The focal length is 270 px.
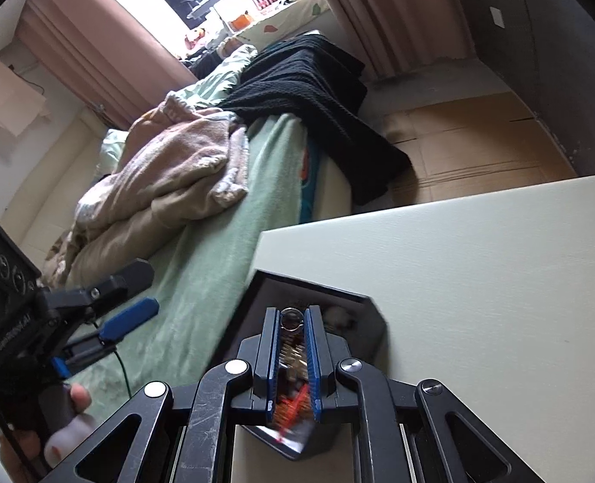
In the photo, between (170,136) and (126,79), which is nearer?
(170,136)

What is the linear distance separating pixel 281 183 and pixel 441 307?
12.81 inches

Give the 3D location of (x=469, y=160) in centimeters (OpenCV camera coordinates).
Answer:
(58.1, -27.7, 72.9)

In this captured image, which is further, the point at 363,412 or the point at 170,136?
the point at 170,136

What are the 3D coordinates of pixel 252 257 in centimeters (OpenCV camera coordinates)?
(-5.9, 2.0, 34.1)

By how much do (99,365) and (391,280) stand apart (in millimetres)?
530

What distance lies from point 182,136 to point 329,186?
353 millimetres

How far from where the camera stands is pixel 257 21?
1.135 meters

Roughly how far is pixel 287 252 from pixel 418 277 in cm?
14.5

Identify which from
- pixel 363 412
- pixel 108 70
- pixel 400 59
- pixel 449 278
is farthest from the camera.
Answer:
pixel 108 70

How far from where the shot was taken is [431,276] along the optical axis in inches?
7.73

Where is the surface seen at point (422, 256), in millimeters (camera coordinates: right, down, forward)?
(107, 13, 210)

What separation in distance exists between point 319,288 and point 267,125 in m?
0.461

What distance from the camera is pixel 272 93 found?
0.554 m

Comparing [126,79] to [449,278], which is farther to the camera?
[126,79]

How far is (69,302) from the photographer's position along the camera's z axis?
0.321ft

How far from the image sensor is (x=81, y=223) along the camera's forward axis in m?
0.586

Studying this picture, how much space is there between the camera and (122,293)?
5.10 inches

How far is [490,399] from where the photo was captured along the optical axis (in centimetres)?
12.0

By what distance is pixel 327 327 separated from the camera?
0.641 ft

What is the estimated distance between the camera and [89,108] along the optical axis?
150.9 cm

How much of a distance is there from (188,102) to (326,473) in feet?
2.322

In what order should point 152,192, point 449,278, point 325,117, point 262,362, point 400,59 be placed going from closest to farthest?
1. point 262,362
2. point 449,278
3. point 152,192
4. point 325,117
5. point 400,59
